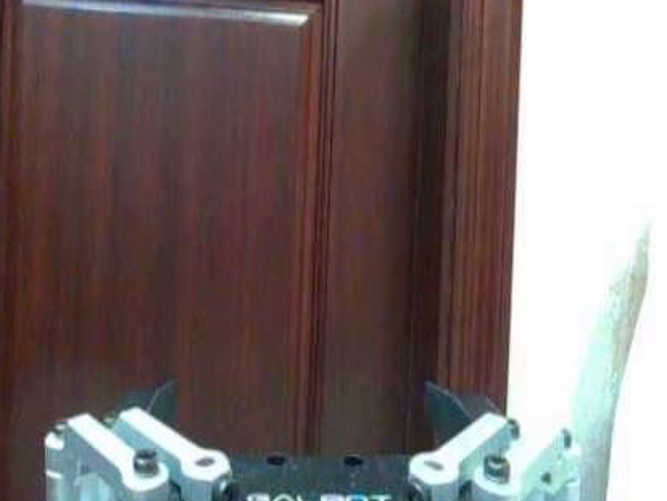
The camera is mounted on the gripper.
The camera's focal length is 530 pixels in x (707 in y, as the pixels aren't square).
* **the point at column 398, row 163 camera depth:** 0.708 m
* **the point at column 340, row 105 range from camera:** 0.692 m
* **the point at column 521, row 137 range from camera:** 0.629 m
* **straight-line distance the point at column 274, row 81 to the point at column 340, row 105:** 0.091 m
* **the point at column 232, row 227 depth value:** 0.677 m
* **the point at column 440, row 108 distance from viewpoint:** 0.642 m
